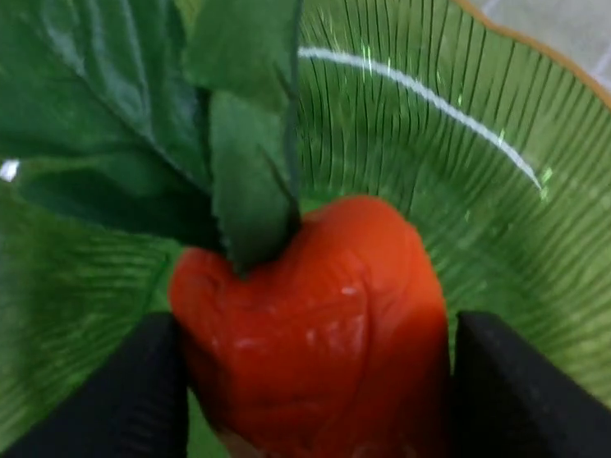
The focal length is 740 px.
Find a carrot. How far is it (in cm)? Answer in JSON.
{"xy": [316, 354], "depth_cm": 9.3}
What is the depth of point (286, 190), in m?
0.096
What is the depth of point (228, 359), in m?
0.094
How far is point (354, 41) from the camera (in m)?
0.263
